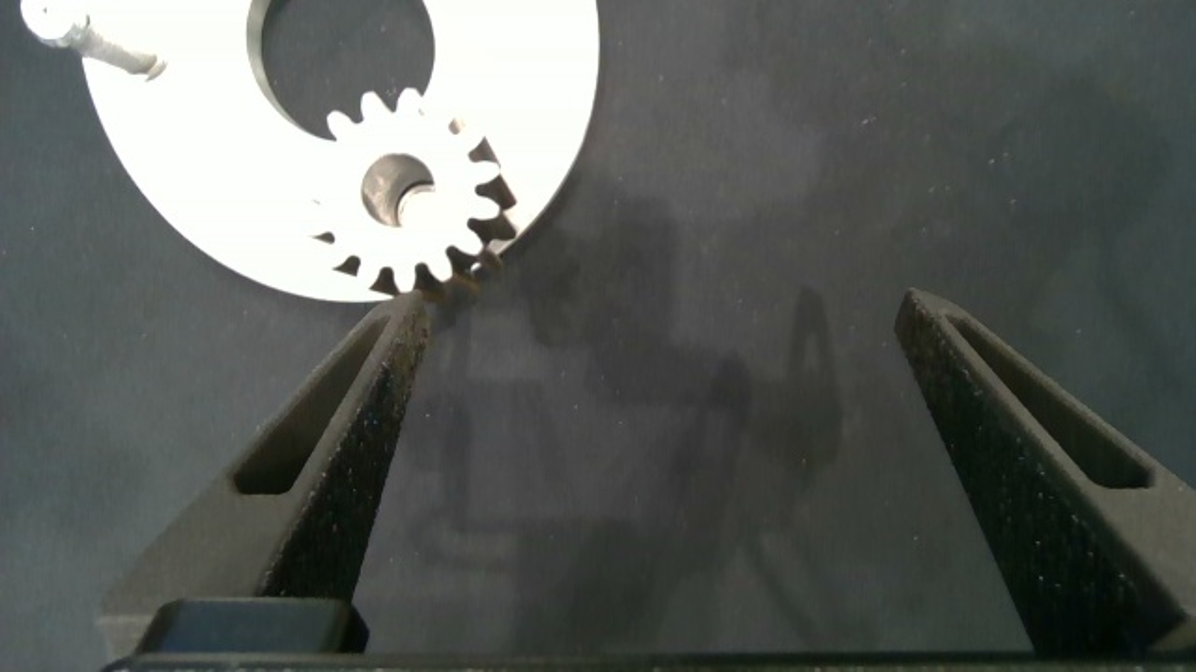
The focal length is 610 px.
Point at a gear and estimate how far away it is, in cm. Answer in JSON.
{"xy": [417, 198], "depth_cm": 14.0}
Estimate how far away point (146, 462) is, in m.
0.187
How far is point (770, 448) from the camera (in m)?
0.187
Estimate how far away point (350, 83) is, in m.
0.170
